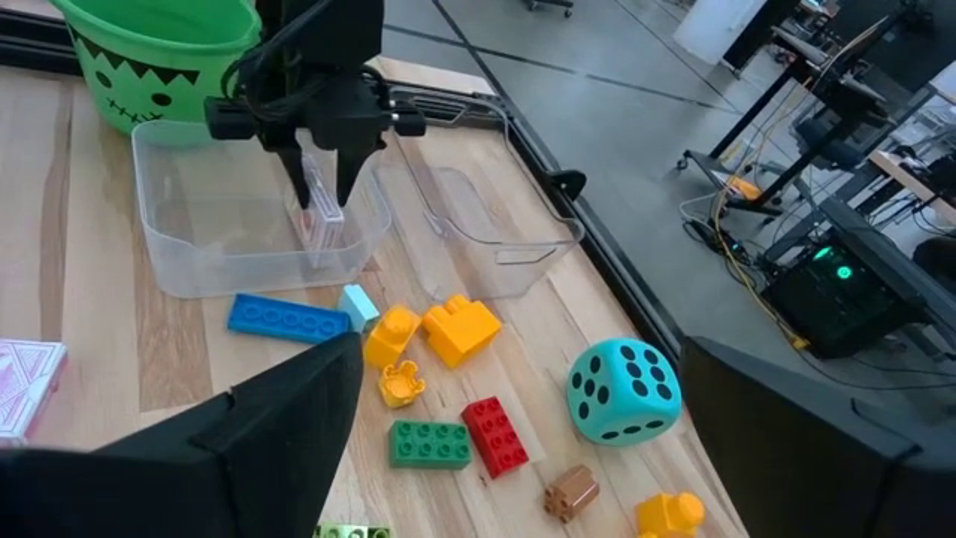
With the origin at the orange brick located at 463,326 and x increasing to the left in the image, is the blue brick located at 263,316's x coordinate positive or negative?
Positive
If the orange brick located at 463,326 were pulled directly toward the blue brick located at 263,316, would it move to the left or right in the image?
Left
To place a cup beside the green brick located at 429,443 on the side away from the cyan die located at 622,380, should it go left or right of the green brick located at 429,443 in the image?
Left
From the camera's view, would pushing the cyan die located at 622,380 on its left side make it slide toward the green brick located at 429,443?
No
